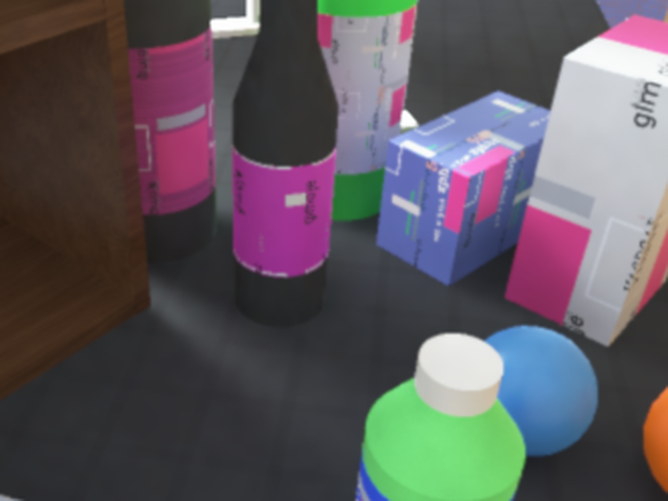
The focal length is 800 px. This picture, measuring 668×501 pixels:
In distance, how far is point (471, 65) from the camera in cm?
87.9

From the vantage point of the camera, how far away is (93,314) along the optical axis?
1.588 ft

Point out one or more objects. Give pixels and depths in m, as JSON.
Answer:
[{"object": "ball", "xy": [544, 387], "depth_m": 0.395}, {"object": "bottle", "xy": [435, 489], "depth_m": 0.293}]

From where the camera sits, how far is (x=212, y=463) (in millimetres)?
412

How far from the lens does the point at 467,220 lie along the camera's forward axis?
0.528 m

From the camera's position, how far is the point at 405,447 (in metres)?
0.298

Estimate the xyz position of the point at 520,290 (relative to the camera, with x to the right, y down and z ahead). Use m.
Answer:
(0.120, 0.027, 0.536)

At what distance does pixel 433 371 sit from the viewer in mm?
290

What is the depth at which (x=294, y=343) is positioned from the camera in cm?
49.5

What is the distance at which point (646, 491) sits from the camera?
42.1cm
